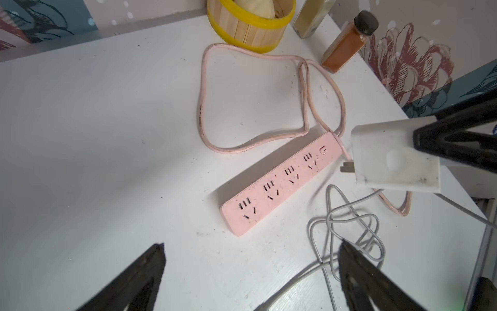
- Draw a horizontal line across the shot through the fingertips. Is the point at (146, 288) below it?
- Yes.
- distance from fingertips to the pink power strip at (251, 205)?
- About 13.8 cm.
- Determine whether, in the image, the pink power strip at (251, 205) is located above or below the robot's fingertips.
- Above.
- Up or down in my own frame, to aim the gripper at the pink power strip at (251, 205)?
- Down.
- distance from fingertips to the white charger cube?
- About 13.6 cm.
